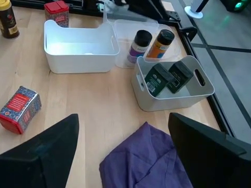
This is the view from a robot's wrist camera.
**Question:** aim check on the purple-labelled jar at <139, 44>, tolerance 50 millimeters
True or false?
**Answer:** False

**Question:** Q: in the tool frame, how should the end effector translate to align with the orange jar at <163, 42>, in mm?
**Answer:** Right: 156 millimeters; up: 21 millimeters

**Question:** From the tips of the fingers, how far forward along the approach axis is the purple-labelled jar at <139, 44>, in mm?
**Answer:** 388 millimeters

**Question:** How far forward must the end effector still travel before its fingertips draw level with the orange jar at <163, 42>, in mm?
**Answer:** 413 millimeters

